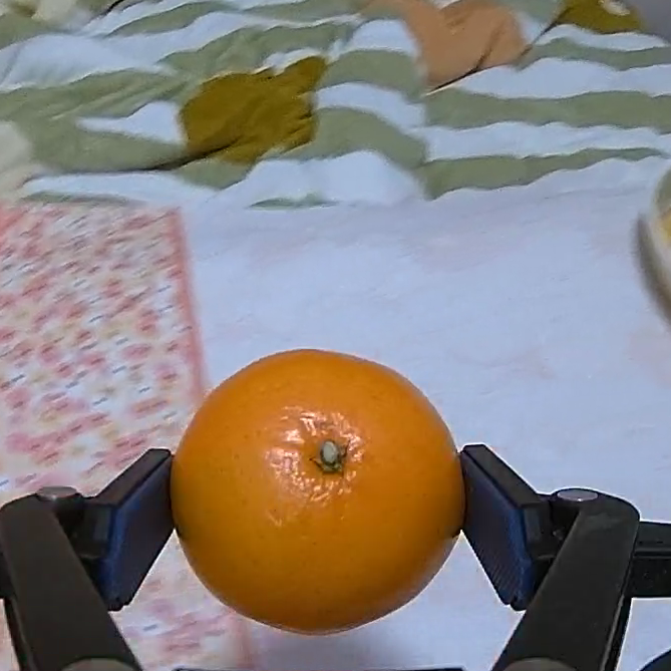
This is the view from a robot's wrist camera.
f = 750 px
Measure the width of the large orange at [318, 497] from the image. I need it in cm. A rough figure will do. 5 cm
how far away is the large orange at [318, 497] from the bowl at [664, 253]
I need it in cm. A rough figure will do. 33 cm
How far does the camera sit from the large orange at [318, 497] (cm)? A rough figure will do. 12 cm
